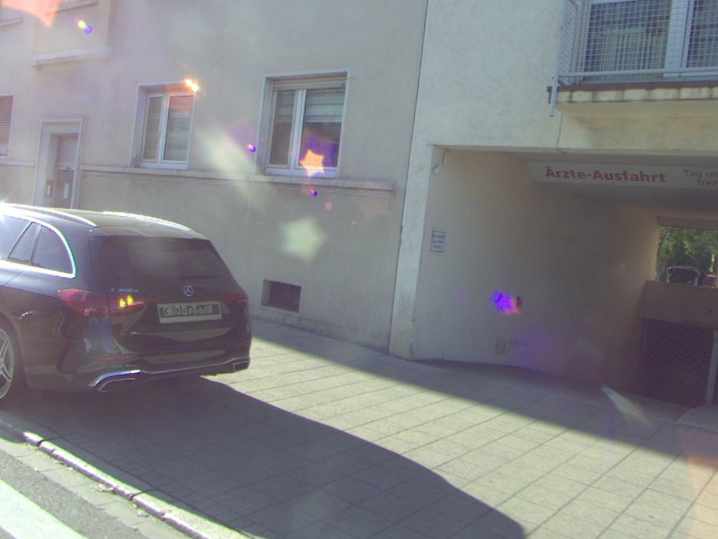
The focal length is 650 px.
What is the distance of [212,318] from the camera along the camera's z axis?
5197 mm

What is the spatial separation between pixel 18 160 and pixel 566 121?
40.4 feet

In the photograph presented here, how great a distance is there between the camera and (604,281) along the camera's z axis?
13.8 metres

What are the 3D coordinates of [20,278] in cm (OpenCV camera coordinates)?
(-254, 6, 500)

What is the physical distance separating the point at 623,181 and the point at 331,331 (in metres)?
4.77

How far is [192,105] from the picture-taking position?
11.0 meters

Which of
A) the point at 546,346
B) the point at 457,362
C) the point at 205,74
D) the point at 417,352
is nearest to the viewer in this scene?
the point at 417,352

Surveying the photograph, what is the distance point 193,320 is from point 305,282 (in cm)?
420

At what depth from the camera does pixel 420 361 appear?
829cm

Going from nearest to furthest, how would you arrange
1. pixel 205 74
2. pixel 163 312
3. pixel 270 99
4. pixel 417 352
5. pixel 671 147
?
pixel 163 312 → pixel 671 147 → pixel 417 352 → pixel 270 99 → pixel 205 74

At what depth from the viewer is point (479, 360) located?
9557mm

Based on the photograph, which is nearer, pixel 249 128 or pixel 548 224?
pixel 249 128

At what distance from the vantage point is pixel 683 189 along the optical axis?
29.8 ft

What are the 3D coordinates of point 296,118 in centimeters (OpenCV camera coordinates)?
(-92, -216, 967)

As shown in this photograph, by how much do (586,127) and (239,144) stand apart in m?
5.42

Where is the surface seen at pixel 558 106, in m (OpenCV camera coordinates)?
(2.04, -1.60, 6.56)

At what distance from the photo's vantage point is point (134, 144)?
11942mm

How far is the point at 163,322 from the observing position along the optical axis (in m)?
4.83

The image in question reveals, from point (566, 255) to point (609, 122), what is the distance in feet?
17.7

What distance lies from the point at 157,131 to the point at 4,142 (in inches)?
225

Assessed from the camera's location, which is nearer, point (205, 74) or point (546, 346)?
point (205, 74)

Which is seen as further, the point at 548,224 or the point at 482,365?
the point at 548,224

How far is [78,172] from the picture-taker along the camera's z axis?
12.9m
